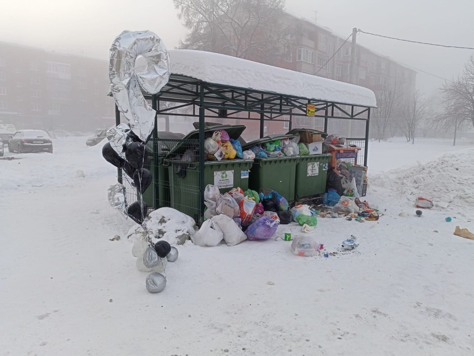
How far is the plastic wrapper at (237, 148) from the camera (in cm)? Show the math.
Endpoints: (232, 138), (241, 158)
Real span ≈ 39.2 cm
Span in the image = √((241 - 232)² + (158 - 138)²) = 22 px
Focal length ≈ 320 px
Distance = focal length · real span / span in the image = 320 · 39.2 / 22 = 570.2 cm
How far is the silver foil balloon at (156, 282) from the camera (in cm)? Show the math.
Endpoints: (145, 282), (166, 282)
Real span ≈ 21.3 cm
Span in the image = 166 - 145 = 21 px
Distance = focal length · real span / span in the image = 320 · 21.3 / 21 = 324.6 cm
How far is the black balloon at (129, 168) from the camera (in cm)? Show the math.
Endpoints: (124, 161), (132, 178)
Real span ≈ 22.6 cm
Span in the image = √((132 - 124)² + (178 - 161)²) = 19 px
Distance = focal length · real span / span in the image = 320 · 22.6 / 19 = 380.6 cm
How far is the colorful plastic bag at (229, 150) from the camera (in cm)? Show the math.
Endpoints: (228, 141), (228, 159)
Real span ≈ 31.7 cm
Span in the image = 159 - 141 = 18 px
Distance = focal length · real span / span in the image = 320 · 31.7 / 18 = 563.6 cm
